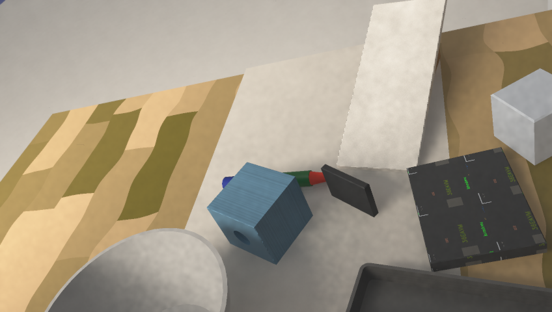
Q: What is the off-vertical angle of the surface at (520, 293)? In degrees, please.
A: 0°
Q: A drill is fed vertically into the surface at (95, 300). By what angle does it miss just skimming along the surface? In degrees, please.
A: 22°
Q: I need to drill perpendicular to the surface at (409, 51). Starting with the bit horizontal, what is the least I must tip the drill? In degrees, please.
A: 70°
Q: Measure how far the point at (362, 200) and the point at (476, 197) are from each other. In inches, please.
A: 4 inches
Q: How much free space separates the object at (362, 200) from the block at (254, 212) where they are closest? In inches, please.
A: 1 inch
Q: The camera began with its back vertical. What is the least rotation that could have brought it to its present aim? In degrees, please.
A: 38°
